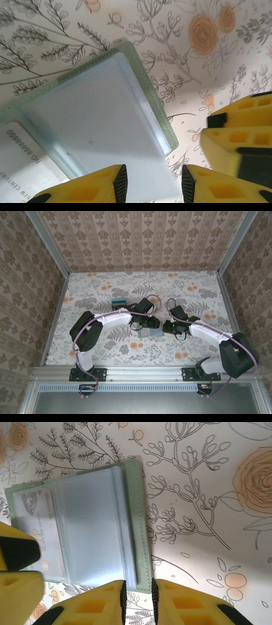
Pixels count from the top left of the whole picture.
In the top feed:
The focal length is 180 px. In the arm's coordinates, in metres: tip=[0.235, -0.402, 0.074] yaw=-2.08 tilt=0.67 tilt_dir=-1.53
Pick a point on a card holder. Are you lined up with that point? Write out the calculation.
Card holder: at (117, 111)
Going straight down, the gripper lands at: (116, 146)
Error right in the image ~ 0.002 m
Error up in the image ~ 0.027 m
Image right, in the arm's axes = (cos(yaw), sin(yaw)) = (cos(-2.08), sin(-2.08)) = (-0.487, -0.873)
Image up, in the arm's axes = (-sin(yaw), cos(yaw)) = (0.873, -0.487)
Move = error right * image right + error up * image up = 0.002 * (-0.487, -0.873) + 0.027 * (0.873, -0.487) = (0.023, -0.015) m
Goal = tip + move = (0.235, -0.402) + (0.023, -0.015) = (0.258, -0.417) m
Length of the move = sqrt(0.023**2 + (-0.015)**2) = 0.027 m
Lined up (within 0.02 m)? 0.027 >= 0.02, so no
